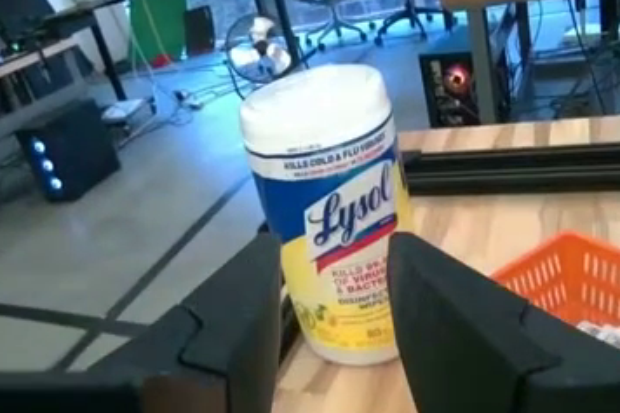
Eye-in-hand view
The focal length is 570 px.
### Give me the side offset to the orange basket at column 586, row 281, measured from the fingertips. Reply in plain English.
Centering the tool tip on the orange basket calls for a sideways translation of 21.6 centimeters to the right.

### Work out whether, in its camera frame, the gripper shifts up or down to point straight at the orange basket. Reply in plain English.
To point right at the orange basket, the image-frame shift for the gripper is down.

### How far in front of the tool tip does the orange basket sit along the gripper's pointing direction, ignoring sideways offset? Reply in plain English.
The forward distance from the fingertips along the gripper's axis to the orange basket is 27.2 centimeters.

